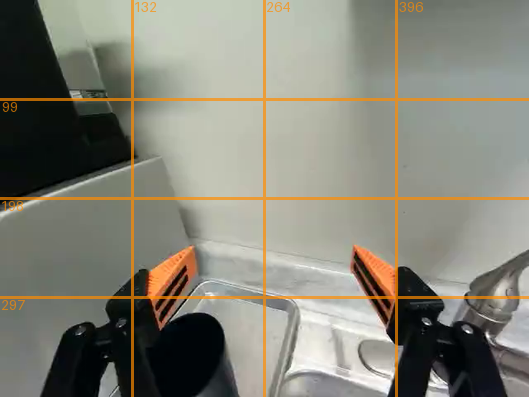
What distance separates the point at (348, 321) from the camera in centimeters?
39.0 cm
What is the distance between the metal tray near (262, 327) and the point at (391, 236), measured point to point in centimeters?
29.6 cm
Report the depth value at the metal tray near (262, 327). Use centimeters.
38.8 cm
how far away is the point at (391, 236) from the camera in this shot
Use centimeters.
34.5 cm
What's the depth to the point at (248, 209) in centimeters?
41.3 cm
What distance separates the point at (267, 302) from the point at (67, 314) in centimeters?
31.4 cm
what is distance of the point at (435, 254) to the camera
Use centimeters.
33.5 cm
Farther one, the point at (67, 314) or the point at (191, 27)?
the point at (191, 27)
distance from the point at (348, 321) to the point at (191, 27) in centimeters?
57.3 cm
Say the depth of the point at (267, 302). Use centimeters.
42.3 cm
